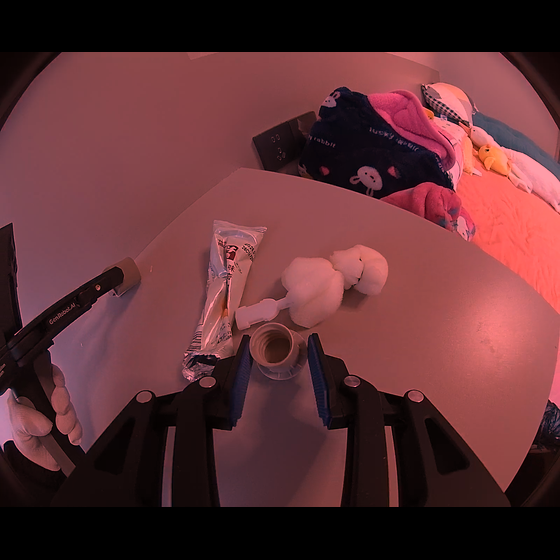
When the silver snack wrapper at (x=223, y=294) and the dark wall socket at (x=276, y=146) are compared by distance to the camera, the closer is the silver snack wrapper.
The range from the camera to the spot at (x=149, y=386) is 6 inches.
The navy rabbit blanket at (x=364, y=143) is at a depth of 10 inches.
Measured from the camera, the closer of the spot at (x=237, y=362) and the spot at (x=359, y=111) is the spot at (x=237, y=362).
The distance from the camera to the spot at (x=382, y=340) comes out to 5 inches.
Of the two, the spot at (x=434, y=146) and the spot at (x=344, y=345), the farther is the spot at (x=434, y=146).
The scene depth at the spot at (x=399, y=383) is 4 inches.
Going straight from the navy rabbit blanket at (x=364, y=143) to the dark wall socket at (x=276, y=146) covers 6 inches.
